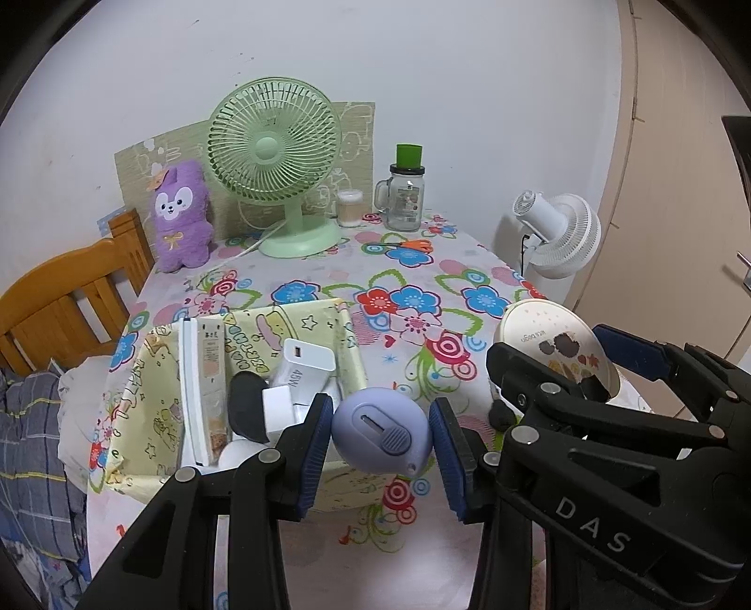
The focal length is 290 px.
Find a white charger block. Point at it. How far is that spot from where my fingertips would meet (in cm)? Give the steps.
Where the fingertips would meet: pixel (377, 403), depth ≈ 13.1 cm
White charger block: pixel (306, 367), depth ≈ 23.3 cm
Forward = object depth − fingertip depth = 23.3 − 13.1 = 10.2 cm
Right of the fingertips ≈ -6.0 cm
Down from the fingertips ≈ -0.2 cm
Straight-line distance = √(forward² + right² + down²) = √(10.2² + (-6.0)² + (-0.2)²) = 11.8 cm
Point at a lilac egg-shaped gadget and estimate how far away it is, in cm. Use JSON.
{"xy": [379, 429], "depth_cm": 11.1}
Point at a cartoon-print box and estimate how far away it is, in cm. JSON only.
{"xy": [147, 429], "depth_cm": 16.8}
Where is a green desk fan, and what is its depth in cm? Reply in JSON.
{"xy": [275, 134], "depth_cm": 31.9}
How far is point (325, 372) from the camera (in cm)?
24.2
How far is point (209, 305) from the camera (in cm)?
39.6
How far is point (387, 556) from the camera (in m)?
0.174
